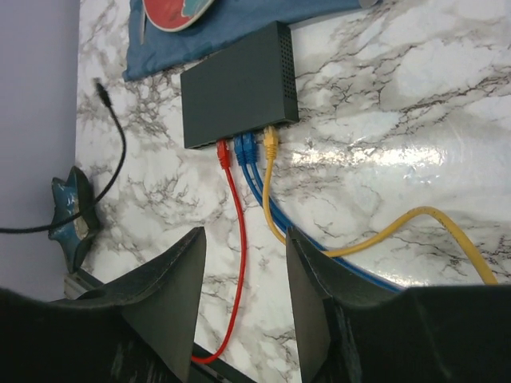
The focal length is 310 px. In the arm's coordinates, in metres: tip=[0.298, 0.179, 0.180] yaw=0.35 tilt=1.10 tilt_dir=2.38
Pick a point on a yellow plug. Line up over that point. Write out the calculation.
Yellow plug: at (270, 141)
Going straight down, the gripper lands at: (373, 222)
Gap right in the image ≈ -0.095 m
Gap up in the image ≈ 0.081 m
Image right, in the arm's axes = (cos(yaw), sin(yaw)) = (cos(0.35), sin(0.35)) = (0.939, 0.343)
Image up, in the arm's axes = (-sin(yaw), cos(yaw)) = (-0.343, 0.939)
Move = gap right * image right + gap up * image up = -0.095 * (0.939, 0.343) + 0.081 * (-0.343, 0.939) = (-0.117, 0.043) m
Target = tip + move = (0.298, 0.179) + (-0.117, 0.043) = (0.181, 0.222) m
Length of the move = sqrt((-0.117)^2 + 0.043^2) = 0.125 m
Lined up already (within 0.02 m)? 0.125 >= 0.02, so no
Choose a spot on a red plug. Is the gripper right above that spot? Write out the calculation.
Red plug: at (222, 149)
Going straight down, the gripper lands at: (373, 222)
Gap right in the image ≈ -0.167 m
Gap up in the image ≈ 0.083 m
Image right, in the arm's axes = (cos(yaw), sin(yaw)) = (cos(0.35), sin(0.35)) = (0.939, 0.343)
Image up, in the arm's axes = (-sin(yaw), cos(yaw)) = (-0.343, 0.939)
Move = gap right * image right + gap up * image up = -0.167 * (0.939, 0.343) + 0.083 * (-0.343, 0.939) = (-0.185, 0.021) m
Target = tip + move = (0.298, 0.179) + (-0.185, 0.021) = (0.113, 0.200) m
Length of the move = sqrt((-0.185)^2 + 0.021^2) = 0.186 m
Lined up (within 0.02 m)? 0.186 >= 0.02, so no
